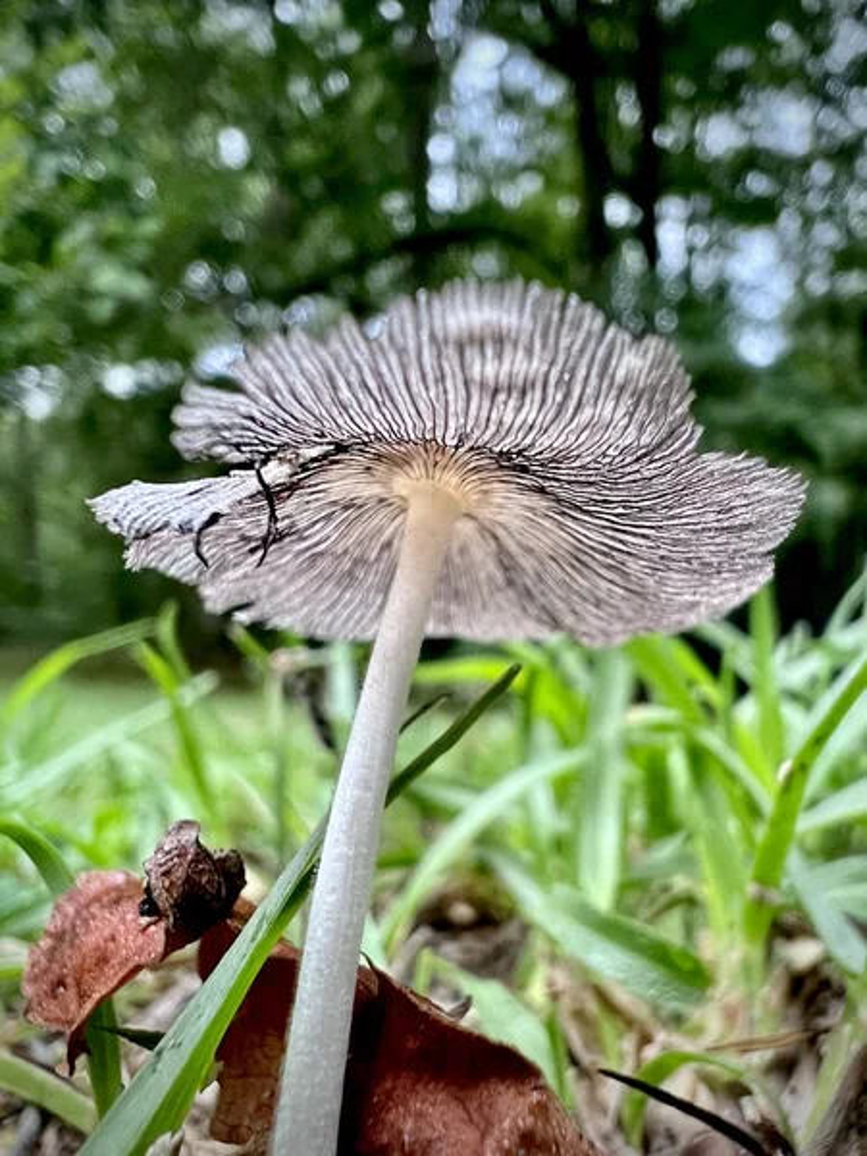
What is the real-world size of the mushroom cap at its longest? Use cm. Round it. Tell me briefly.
It comes to about 5 centimeters.
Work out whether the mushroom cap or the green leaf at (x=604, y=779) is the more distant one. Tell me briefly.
The green leaf is the farther one.
